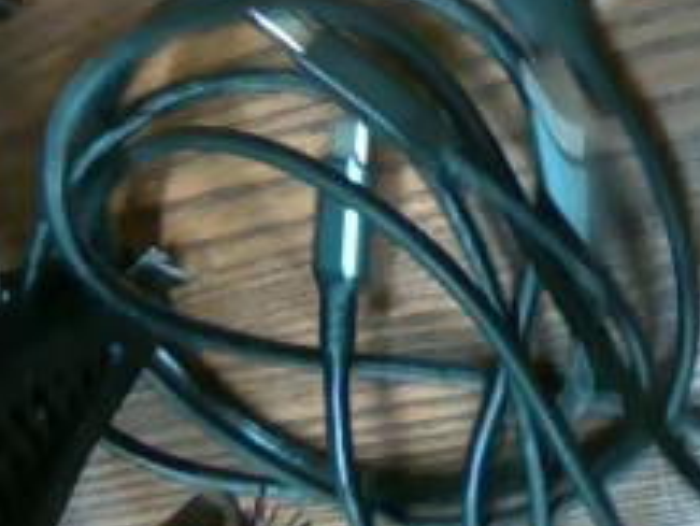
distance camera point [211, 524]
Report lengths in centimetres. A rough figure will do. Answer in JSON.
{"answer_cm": 9}

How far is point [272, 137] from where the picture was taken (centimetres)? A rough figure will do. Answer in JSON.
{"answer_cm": 21}

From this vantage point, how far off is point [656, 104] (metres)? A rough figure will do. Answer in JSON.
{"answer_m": 0.18}

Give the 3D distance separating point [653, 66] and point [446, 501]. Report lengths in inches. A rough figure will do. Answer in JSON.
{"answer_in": 4}

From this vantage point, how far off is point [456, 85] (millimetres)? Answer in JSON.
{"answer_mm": 186}

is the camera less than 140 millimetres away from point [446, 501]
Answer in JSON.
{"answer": false}

